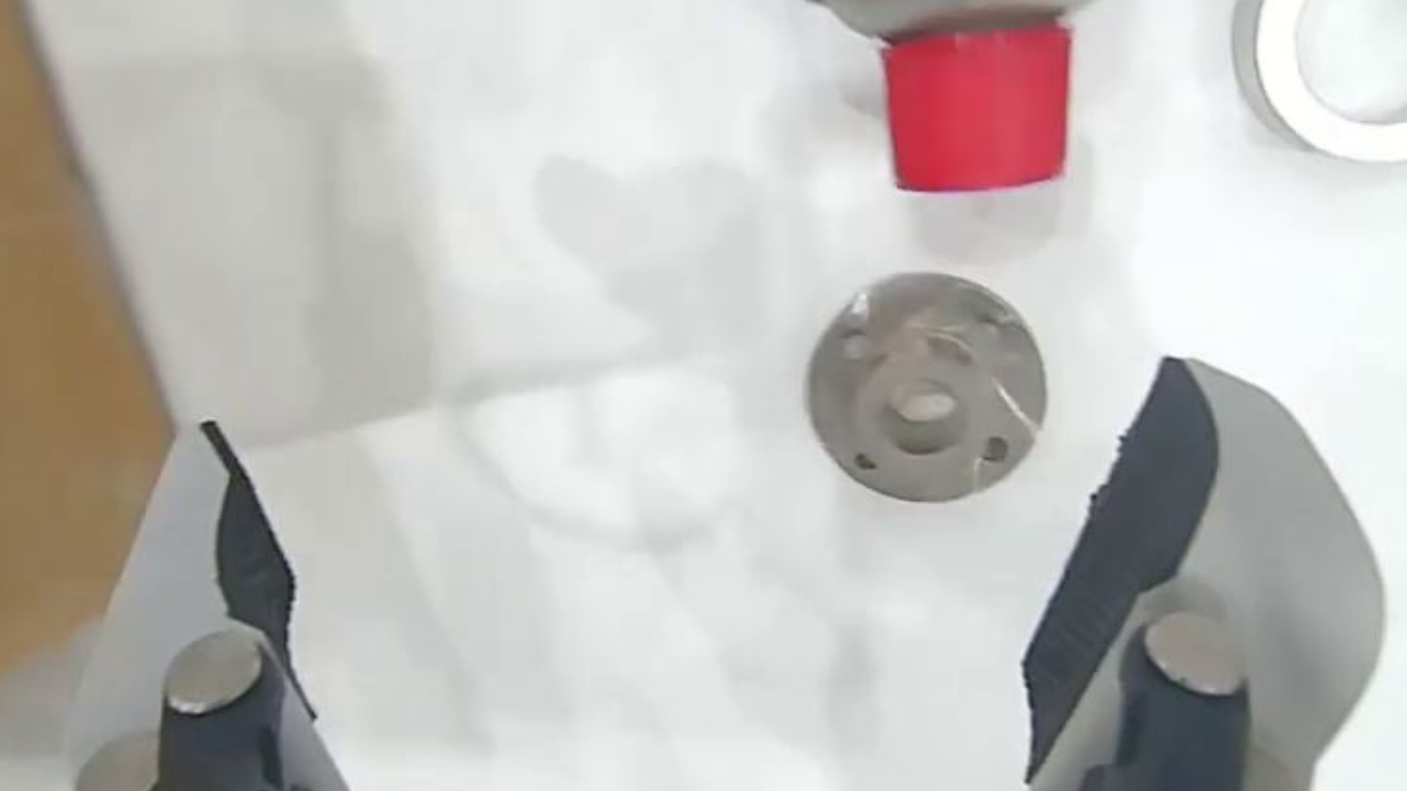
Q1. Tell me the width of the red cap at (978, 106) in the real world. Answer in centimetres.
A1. 3.4

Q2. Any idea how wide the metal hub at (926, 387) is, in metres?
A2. 0.059

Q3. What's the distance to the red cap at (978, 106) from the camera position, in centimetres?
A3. 16.8

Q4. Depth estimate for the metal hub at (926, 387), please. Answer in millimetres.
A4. 228

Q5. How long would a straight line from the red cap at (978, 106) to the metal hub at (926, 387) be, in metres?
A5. 0.081

